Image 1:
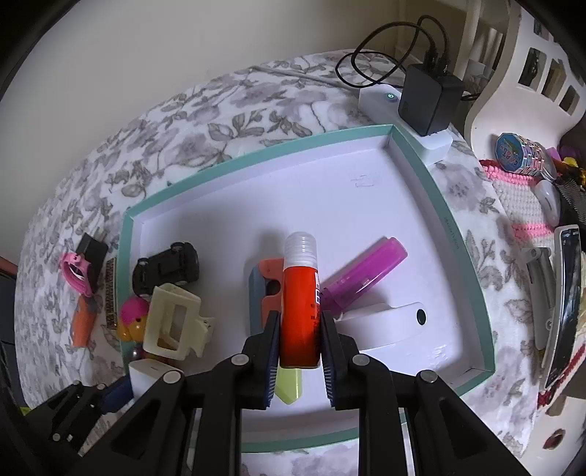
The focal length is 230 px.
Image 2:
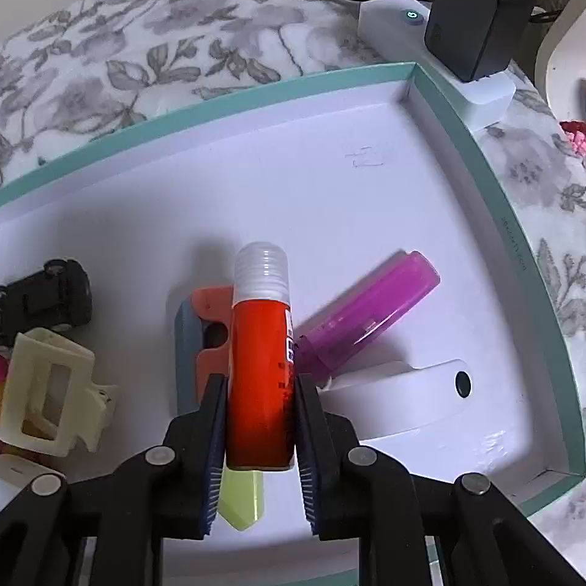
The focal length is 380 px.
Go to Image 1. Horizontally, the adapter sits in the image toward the right.
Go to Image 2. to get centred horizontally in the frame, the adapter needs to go left.
